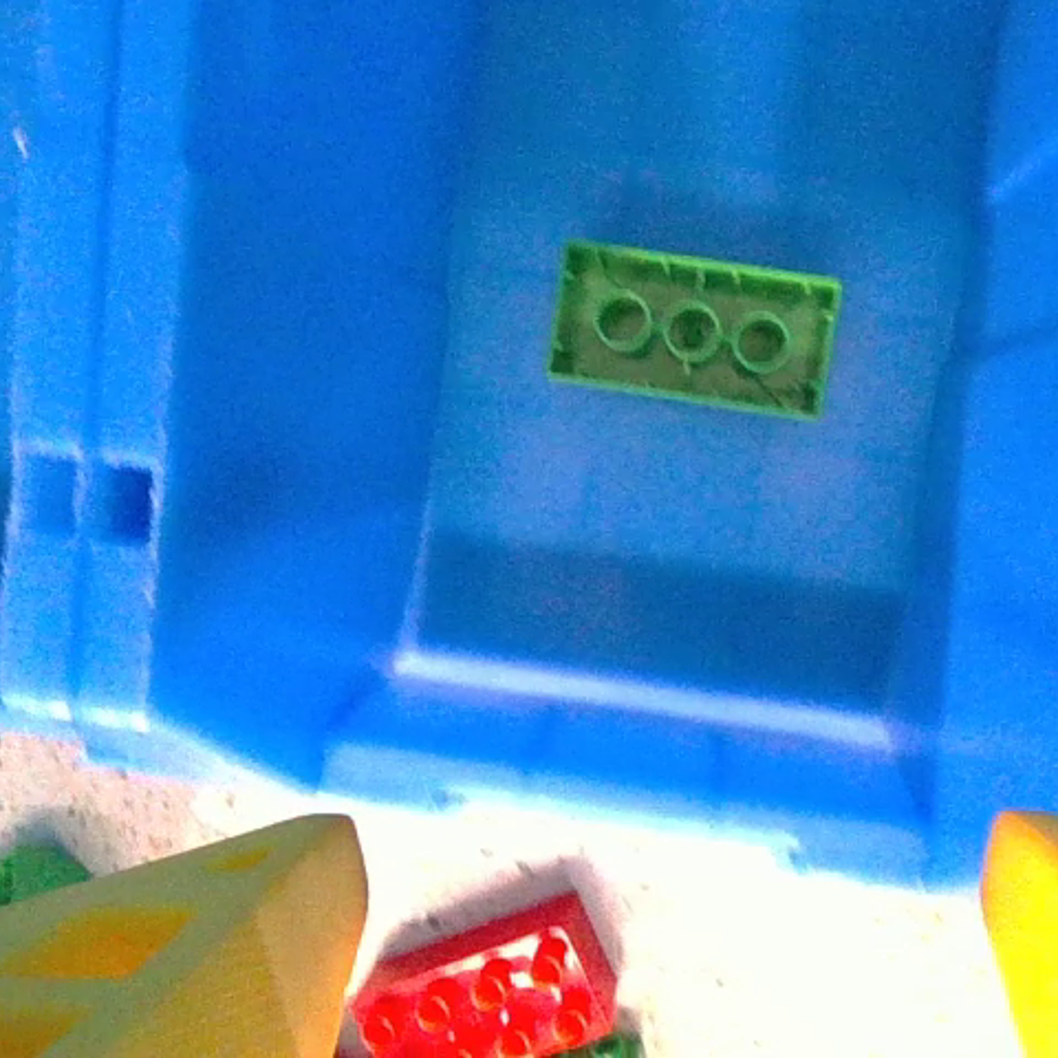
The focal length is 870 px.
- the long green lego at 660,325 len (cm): 6.3
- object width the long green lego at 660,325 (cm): 3.2
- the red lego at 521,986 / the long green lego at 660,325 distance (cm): 17.1
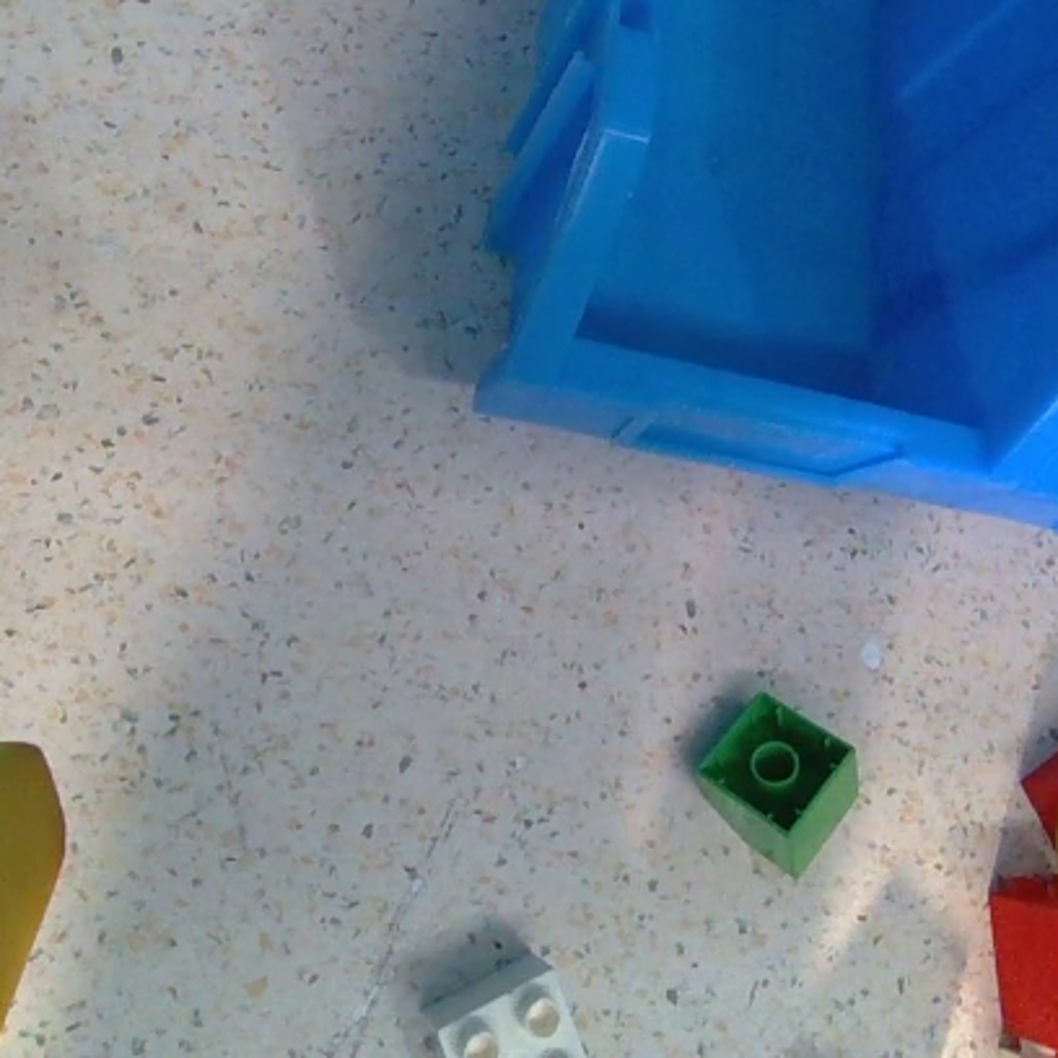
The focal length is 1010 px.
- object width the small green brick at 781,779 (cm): 3.9
